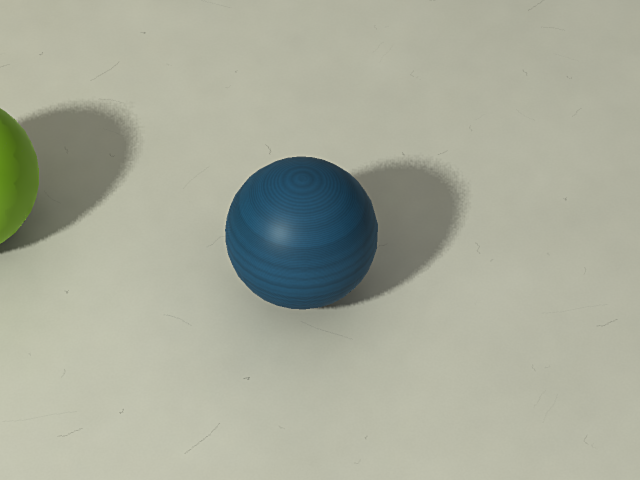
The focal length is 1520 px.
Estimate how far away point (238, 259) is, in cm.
55.2
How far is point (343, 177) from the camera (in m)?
0.553
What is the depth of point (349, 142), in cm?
64.1
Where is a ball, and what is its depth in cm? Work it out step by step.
Pixel: (301, 233)
Edge pixels: (225, 232), (377, 232)
Size in the image = 377 − 225 = 152 px
Physical size ≈ 5.5 cm
Distance = focal length × physical size / size in the image = 1520 × 5.5 / 152 = 55.0 cm
